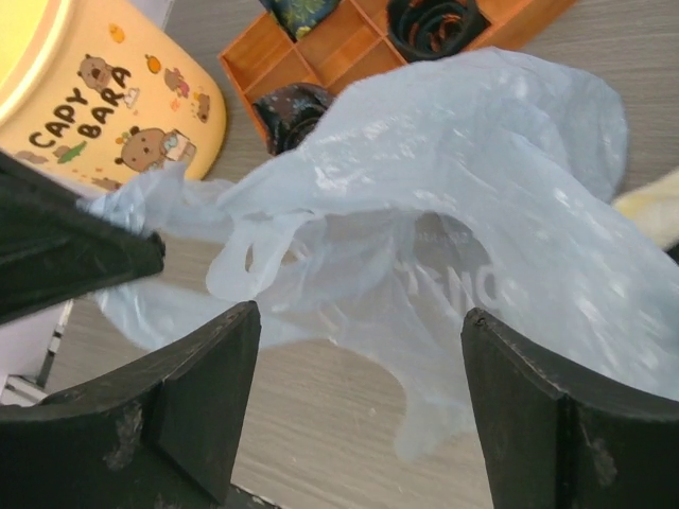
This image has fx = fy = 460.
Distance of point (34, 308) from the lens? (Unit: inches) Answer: 7 in.
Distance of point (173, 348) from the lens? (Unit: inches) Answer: 4 in.
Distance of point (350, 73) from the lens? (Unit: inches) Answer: 20 in.
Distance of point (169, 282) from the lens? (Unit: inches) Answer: 24 in.
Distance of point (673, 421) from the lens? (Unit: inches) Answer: 2 in.
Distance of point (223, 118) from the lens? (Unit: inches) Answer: 24 in.
